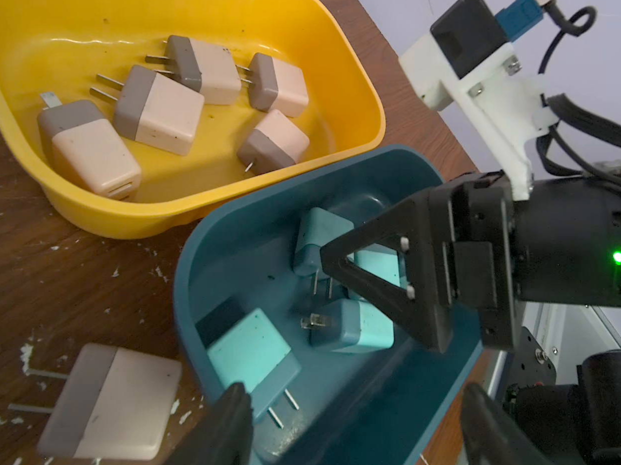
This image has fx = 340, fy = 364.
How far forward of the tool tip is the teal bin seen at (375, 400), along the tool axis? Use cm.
Approximately 9.0 cm.
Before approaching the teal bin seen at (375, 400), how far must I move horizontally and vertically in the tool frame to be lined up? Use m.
You'd move 0.017 m to the right and 0.138 m down.
